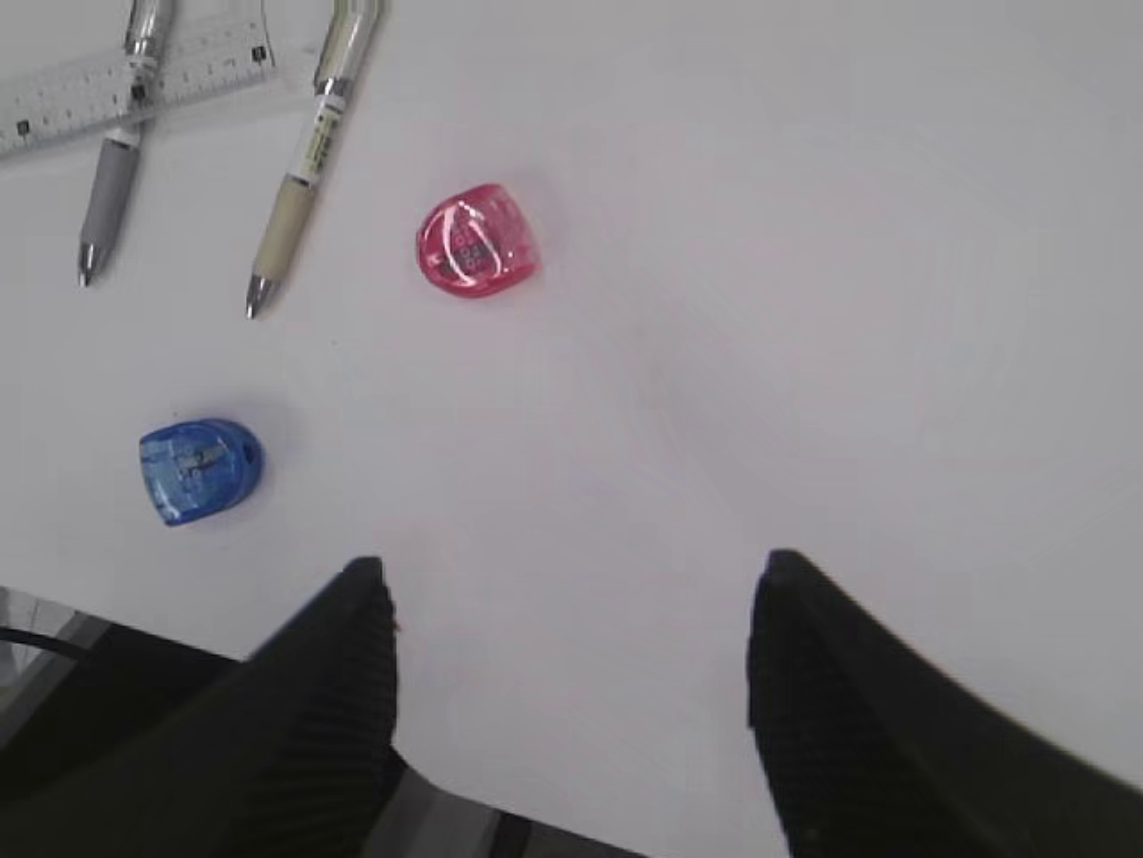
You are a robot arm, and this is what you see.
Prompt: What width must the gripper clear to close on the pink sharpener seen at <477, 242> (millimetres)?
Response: Roughly 43 millimetres.

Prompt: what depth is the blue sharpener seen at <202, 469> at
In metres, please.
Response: Roughly 0.326 metres.

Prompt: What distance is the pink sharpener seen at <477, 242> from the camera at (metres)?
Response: Roughly 0.318 metres.

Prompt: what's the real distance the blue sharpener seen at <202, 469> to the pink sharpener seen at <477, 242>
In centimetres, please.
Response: Roughly 13.2 centimetres.

